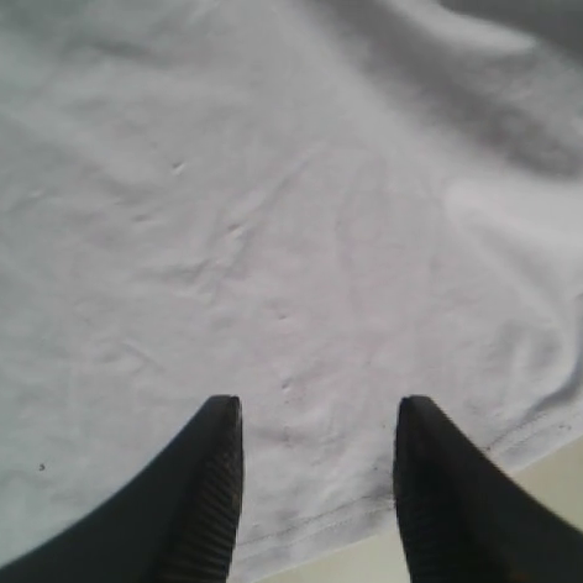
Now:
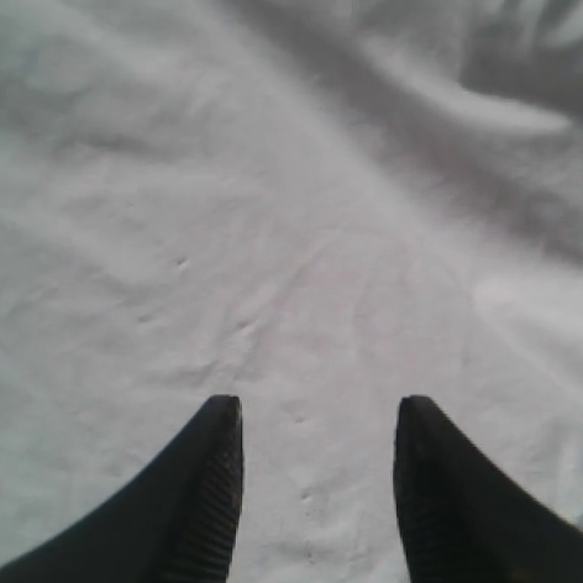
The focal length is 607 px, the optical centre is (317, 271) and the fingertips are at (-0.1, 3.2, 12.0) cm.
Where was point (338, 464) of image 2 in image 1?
[316, 357]
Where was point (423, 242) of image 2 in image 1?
[400, 153]
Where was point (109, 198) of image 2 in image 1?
[109, 101]
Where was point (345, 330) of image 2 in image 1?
[326, 236]
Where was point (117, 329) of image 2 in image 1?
[116, 227]
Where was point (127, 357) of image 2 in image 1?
[125, 254]
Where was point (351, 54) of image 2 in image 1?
out of view
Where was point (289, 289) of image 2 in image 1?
[277, 196]
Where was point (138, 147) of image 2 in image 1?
[139, 52]
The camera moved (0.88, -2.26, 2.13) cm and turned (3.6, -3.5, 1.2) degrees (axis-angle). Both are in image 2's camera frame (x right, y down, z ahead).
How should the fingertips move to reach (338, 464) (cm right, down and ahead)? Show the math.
Same point in image 1: (316, 357)
Lens distortion: small
Without the rotation = (316, 357) rotated by (-3.6, 3.5, -1.2) degrees = (356, 396)
Shift in y = 396 - 464 = -68 px
Pixels from centre = 396 - 271 = 125 px
Depth = (focal length × move down - pixels from centre × move ahead) / shift = (607 × (-2.26) - 125 × 2.13) / (-68) = (-1371.82 - 266.25) / (-68) = -1638.07 / (-68) = 24.1 cm
Right of the camera = (x - centre x) × depth / focal length = (338 - 317) × 24.1 / 607 = 0.8 cm
Down from the camera = (y - centre y) × depth / focal length = (464 - 271) × 24.1 / 607 = 7.7 cm
From the fingertips = (right, down, depth) - fingertips = (0.8, 7.7, 24.1) - (-0.1, 3.2, 12.0) = (0.9, 4.5, 12.1) cm
Would closing now pinch that exact spot? no
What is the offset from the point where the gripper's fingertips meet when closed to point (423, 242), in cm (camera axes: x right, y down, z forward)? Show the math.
Same point in image 1: (400, 153)
Lens distortion: small
Without the rotation = (400, 153) rotated by (-3.6, 3.5, -1.2) degrees = (435, 189)
Shift in y = 189 - 242 = -53 px
Pixels from centre = 189 - 271 = -82 px
Depth = (focal length × move down - pixels from centre × move ahead) / shift = (607 × (-2.26) - (-82) × 2.13) / (-53) = (-1371.82 - (-174.66)) / (-53) = -1197.16 / (-53) = 22.6 cm
Right of the camera = (x - centre x) × depth / focal length = (423 - 317) × 22.6 / 607 = 3.9 cm
Down from the camera = (y - centre y) × depth / focal length = (242 - 271) × 22.6 / 607 = -1.1 cm
From the fingertips = (right, down, depth) - fingertips = (3.9, -1.1, 22.6) - (-0.1, 3.2, 12.0) = (4.0, -4.3, 10.6) cm
Would closing now pinch that exact spot? no
